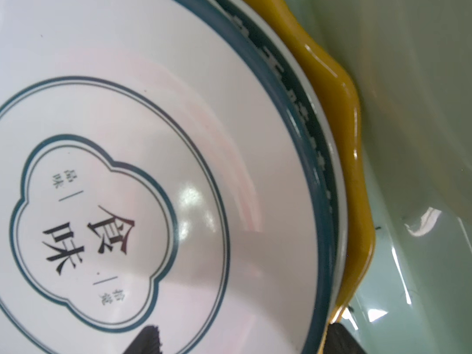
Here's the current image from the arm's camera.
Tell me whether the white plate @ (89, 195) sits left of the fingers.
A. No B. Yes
B.
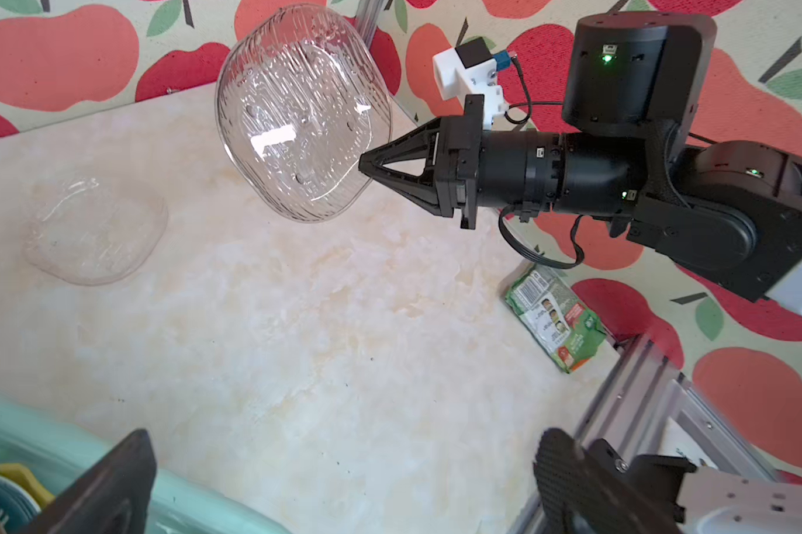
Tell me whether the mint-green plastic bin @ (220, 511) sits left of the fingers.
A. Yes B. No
A.
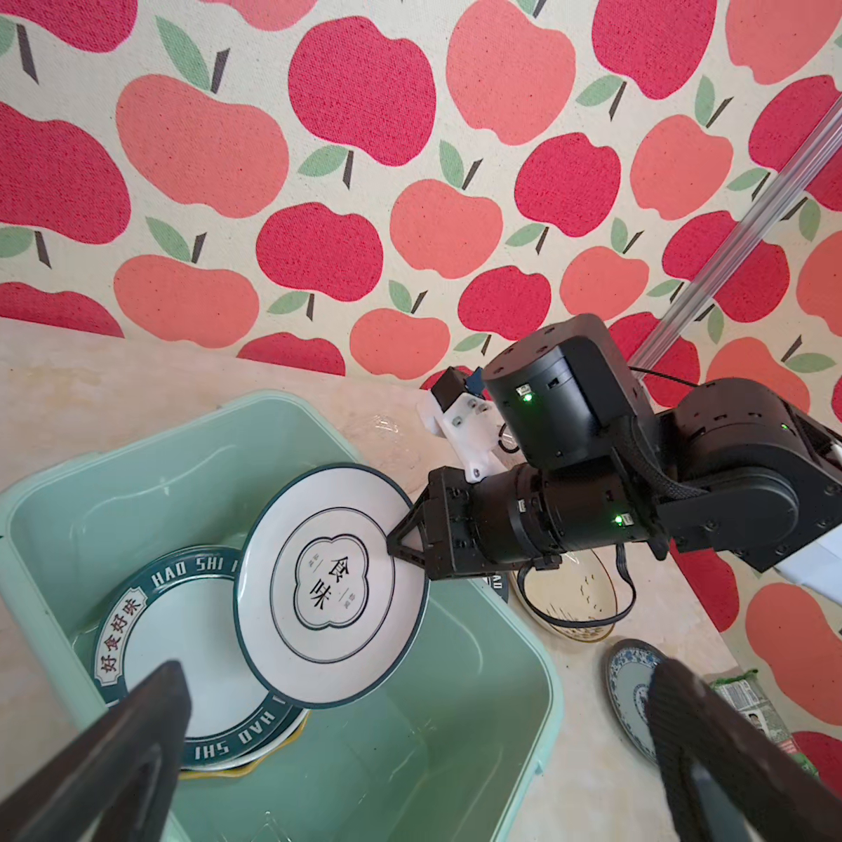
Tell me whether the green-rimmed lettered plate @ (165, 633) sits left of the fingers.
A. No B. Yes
B.
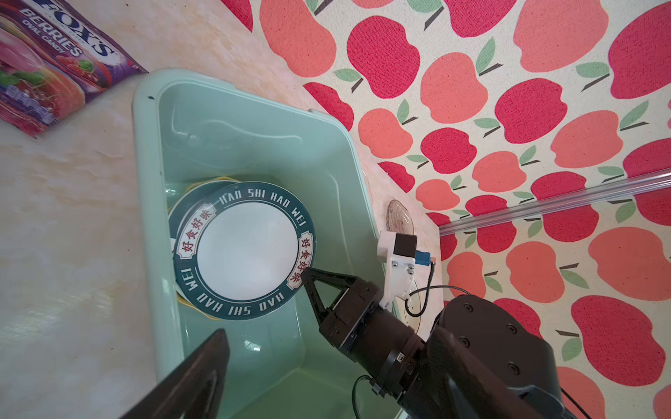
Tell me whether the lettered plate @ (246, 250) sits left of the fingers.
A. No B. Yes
B.
